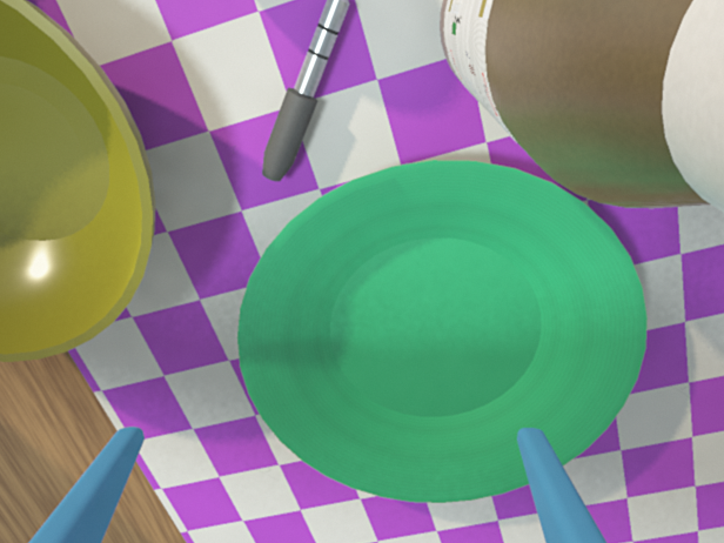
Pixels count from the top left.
closer one (the bottle at pixel (609, 85), the plate at pixel (441, 329)): The bottle
depth at the plug at pixel (302, 94): 0.169 m
depth of the surface at (209, 149): 0.185 m
the surface at (570, 453) depth from viewpoint: 0.212 m
farthest of the surface at (47, 409) and the surface at (41, 175): The surface at (47, 409)
distance from camera to the surface at (18, 395): 0.237 m
the surface at (312, 306) distance from lens: 0.200 m
